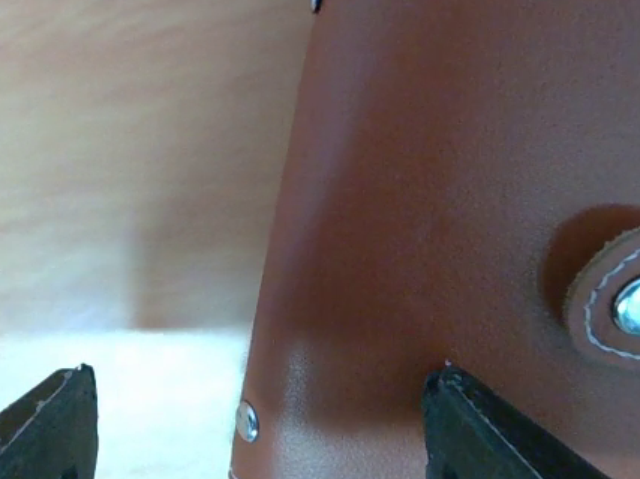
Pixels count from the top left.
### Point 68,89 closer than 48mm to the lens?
no

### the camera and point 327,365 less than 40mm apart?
no

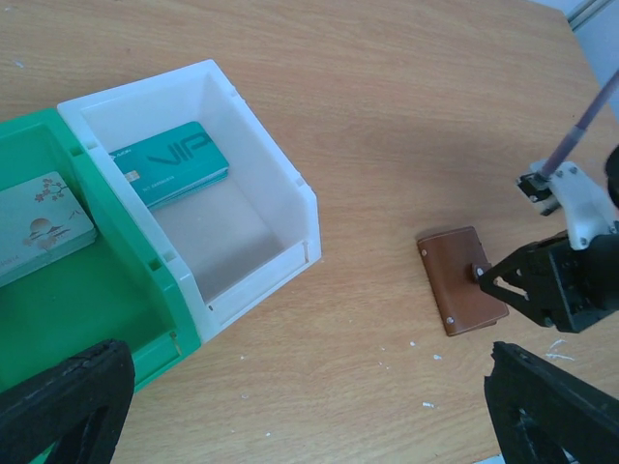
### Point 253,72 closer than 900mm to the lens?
yes

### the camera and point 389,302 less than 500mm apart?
yes

